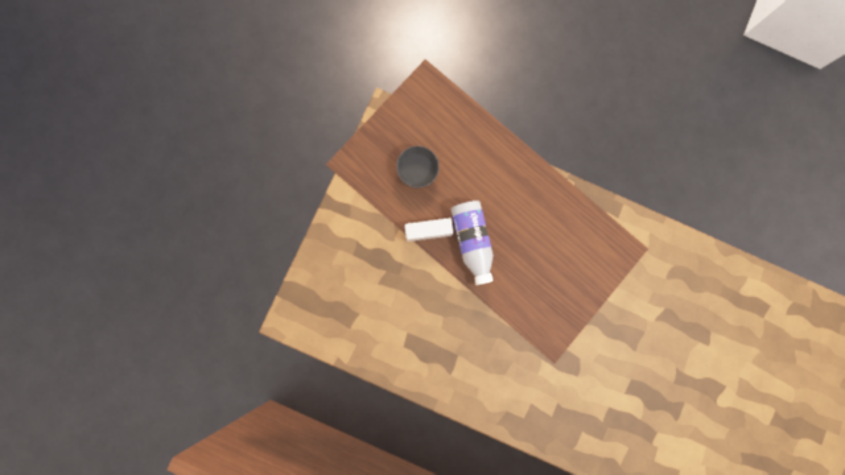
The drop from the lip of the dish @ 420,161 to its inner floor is 2 centimeters.
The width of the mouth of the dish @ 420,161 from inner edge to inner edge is 7 centimeters.
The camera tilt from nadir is 9 degrees.
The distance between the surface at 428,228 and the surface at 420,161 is 13 centimeters.
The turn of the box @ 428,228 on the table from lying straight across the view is 8 degrees.
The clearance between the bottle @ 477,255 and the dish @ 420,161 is 6 centimeters.
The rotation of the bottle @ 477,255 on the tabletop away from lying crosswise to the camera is 77 degrees.
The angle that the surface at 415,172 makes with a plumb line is 90 degrees.
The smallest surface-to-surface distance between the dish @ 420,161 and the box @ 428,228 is 6 centimeters.
